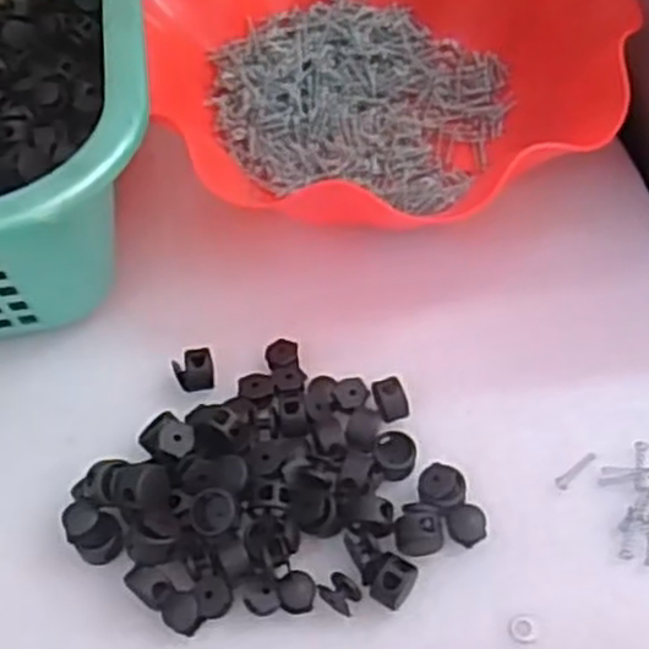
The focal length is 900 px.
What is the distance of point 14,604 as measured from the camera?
1.049 ft

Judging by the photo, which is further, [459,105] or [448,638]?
[459,105]

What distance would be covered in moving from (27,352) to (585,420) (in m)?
0.23

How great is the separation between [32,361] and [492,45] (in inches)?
10.74

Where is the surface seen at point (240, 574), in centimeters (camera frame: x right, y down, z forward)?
(-2.9, 8.6, 30.8)

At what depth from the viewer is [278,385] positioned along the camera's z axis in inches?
14.06

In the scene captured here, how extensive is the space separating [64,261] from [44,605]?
12.9 cm

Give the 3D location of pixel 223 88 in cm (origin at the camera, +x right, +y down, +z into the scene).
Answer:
(-5.0, -11.6, 44.2)

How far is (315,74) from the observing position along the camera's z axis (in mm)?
452

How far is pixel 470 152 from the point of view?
1.429ft

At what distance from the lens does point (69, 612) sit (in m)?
0.32

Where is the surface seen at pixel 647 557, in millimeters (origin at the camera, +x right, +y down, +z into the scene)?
(112, 81, 315)

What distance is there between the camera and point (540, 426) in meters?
0.35

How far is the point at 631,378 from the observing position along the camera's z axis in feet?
1.19

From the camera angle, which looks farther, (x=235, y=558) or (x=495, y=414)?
(x=495, y=414)

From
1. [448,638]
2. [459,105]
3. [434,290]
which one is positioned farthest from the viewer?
[459,105]

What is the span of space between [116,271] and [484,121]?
0.19m

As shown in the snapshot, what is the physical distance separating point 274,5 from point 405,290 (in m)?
0.18

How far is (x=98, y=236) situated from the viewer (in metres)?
0.36

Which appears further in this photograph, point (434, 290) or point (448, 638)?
point (434, 290)

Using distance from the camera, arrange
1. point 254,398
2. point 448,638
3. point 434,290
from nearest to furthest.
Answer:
1. point 448,638
2. point 254,398
3. point 434,290

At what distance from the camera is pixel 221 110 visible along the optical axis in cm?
43.5
